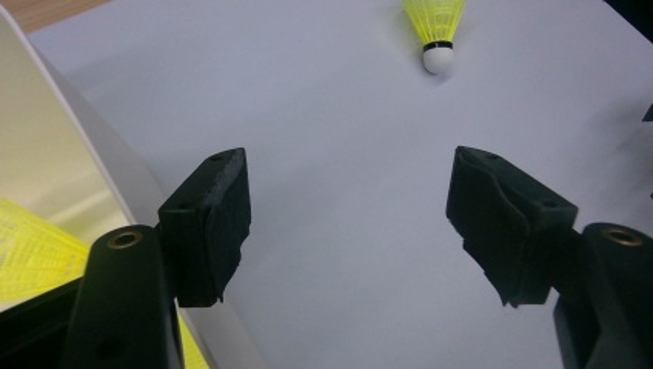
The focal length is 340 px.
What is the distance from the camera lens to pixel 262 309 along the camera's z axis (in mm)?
236

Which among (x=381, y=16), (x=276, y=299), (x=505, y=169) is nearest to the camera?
(x=505, y=169)

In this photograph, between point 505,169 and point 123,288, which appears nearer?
point 123,288

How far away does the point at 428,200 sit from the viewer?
0.279 m

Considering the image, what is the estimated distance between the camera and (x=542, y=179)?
301 mm

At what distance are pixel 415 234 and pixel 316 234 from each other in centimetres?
8.0

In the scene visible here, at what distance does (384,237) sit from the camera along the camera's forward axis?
10.40 inches

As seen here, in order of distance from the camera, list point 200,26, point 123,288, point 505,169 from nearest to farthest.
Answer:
point 123,288, point 505,169, point 200,26

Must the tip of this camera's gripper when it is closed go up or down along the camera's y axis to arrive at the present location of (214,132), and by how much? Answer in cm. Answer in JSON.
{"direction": "up", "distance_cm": 3.7}

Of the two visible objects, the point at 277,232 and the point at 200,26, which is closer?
the point at 277,232

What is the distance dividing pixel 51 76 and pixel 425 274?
25.0 cm

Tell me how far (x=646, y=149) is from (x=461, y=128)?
0.634 feet

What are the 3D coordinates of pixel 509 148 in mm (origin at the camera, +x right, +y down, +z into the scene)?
(168, -34, 306)

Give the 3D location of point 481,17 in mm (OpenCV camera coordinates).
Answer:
(163, -176, 350)

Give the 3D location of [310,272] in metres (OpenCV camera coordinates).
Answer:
(-0.012, 0.065, 0.248)

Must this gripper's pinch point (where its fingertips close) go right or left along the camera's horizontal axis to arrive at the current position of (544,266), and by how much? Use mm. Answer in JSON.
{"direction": "right", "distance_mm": 45}

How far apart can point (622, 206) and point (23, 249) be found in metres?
0.458

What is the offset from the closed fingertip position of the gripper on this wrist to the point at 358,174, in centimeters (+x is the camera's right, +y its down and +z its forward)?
(2.1, -0.4, 16.9)

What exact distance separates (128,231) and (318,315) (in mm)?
189

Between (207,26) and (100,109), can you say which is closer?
(100,109)

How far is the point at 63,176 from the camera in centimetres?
23.3

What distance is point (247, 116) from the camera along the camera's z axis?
10.94 inches

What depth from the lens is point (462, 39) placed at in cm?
33.7

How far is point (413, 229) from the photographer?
27.0 centimetres

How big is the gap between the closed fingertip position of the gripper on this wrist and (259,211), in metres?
0.161

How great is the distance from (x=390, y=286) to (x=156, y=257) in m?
0.213

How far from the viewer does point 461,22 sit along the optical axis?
0.343 metres
